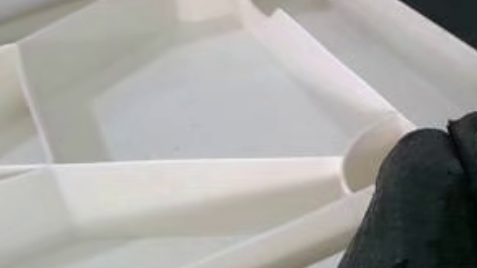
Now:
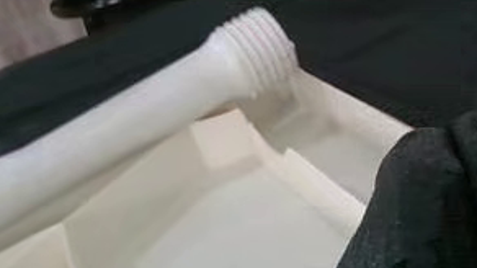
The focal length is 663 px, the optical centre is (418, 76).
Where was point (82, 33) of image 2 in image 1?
out of view
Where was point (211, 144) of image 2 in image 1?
out of view
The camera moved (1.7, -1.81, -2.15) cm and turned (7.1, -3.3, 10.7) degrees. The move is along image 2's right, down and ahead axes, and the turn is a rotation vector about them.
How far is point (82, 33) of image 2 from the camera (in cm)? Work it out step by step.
In image 1: out of view, so can't triangulate
Estimated depth ≈ 101.7 cm
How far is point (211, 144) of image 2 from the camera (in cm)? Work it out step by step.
In image 1: out of view, so can't triangulate
Estimated depth ≈ 37.9 cm
